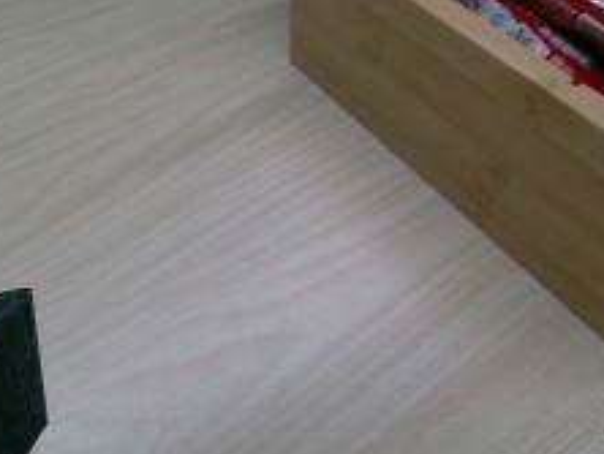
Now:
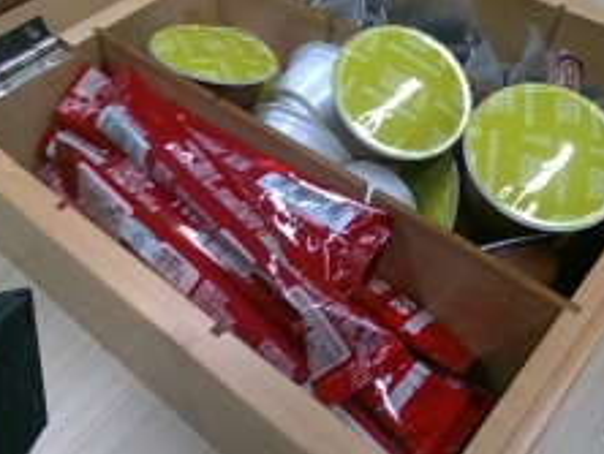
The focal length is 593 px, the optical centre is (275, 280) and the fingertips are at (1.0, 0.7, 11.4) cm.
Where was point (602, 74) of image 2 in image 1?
out of view
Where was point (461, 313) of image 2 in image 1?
out of view
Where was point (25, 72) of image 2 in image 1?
out of view
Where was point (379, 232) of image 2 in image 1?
out of view
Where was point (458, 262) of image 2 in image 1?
out of view
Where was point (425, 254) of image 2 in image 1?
out of view
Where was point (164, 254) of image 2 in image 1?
[520, 32]
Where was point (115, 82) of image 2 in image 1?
out of view
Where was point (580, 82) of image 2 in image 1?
out of view
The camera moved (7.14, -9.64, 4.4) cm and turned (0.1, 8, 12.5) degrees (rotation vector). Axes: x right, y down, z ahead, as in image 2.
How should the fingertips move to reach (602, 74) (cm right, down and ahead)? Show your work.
In image 1: out of view, so can't triangulate
Depth by eye ≈ 25.4 cm
Right of the camera ≈ 14.2 cm
Down from the camera ≈ -8.9 cm
From the fingertips = (right, down, depth) − fingertips = (14.2, -8.9, 25.4) − (1.0, 0.7, 11.4) = (13.2, -9.6, 14.0) cm
Between the fingers? no
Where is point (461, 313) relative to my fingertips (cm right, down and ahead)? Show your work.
In image 1: out of view, so can't triangulate
Depth by eye ≈ 19.9 cm
Right of the camera = (x − centre x) × depth ÷ focal length = (461 − 275) × 19.9 ÷ 593 = 6.2 cm
Down from the camera = (y − centre y) × depth ÷ focal length = (313 − 280) × 19.9 ÷ 593 = 1.1 cm
From the fingertips = (right, down, depth) − fingertips = (6.2, 1.1, 19.9) − (1.0, 0.7, 11.4) = (5.2, 0.4, 8.5) cm
Between the fingers? no
